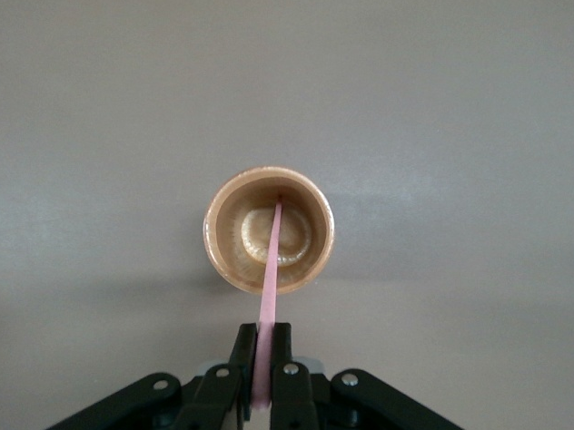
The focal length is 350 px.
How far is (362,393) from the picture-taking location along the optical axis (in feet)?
0.337

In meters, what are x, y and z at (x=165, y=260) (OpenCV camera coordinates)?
(-0.118, 0.045, 0.341)

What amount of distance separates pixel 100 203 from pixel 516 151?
1.351ft

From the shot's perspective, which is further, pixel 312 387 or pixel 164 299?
pixel 164 299

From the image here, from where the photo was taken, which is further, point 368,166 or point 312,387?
point 368,166

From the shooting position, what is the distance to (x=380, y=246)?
0.337 meters

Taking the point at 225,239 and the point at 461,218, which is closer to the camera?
the point at 225,239

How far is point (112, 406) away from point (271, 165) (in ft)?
0.880

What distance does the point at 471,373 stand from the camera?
329mm

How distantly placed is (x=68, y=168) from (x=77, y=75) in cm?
9.5

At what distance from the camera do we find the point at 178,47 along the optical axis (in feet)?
1.159

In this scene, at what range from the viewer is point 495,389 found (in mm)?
327

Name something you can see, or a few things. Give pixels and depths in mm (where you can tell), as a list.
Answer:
- orange-brown cup (267, 231)
- chopstick (269, 287): 187 mm

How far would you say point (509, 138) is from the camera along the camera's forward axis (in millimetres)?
341

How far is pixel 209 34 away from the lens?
0.353 meters

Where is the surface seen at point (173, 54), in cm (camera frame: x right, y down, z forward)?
(-11.5, -16.2, 35.3)

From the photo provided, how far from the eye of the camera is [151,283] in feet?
1.117

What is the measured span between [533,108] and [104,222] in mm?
437
